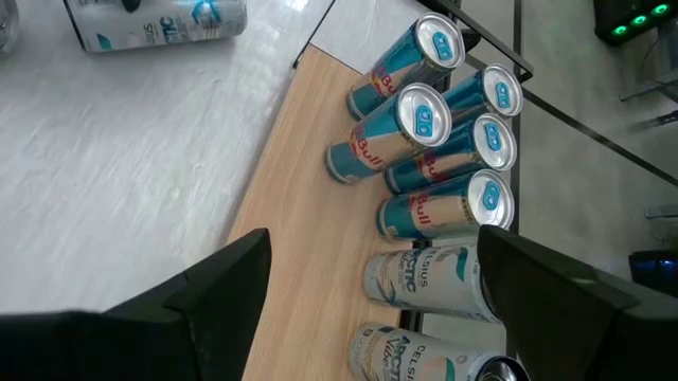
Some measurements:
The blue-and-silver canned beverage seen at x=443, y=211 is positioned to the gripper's right.
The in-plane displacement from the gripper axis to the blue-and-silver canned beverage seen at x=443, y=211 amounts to 3.1 inches to the right and 2.5 inches down.
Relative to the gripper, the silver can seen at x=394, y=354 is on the right.
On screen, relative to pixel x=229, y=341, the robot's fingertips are higher.
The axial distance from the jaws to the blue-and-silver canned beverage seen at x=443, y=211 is 6.8 inches.
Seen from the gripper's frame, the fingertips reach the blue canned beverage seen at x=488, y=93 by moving 5.0 inches to the right, 1.1 inches up and 8.9 inches forward.
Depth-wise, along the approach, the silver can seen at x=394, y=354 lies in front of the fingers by 4.7 inches.
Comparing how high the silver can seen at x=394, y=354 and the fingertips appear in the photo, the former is lower.
